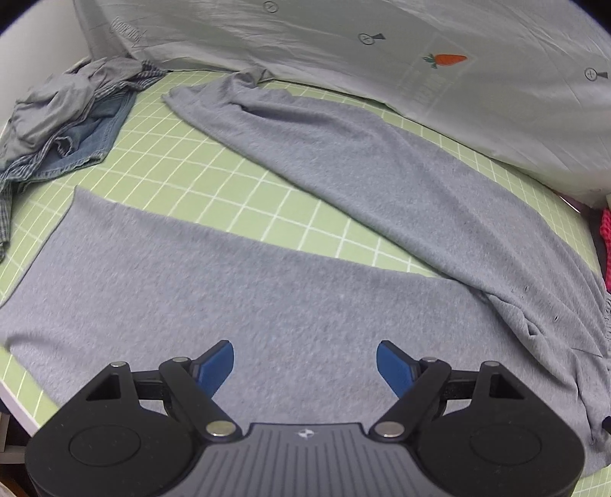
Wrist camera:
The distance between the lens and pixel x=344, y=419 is 8.1in.
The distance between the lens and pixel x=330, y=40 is 14.7in.
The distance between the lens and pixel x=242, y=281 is 10.0in.
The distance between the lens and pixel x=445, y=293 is 10.6in.
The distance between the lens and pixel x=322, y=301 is 10.0in.
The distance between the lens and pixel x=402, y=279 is 10.6in.
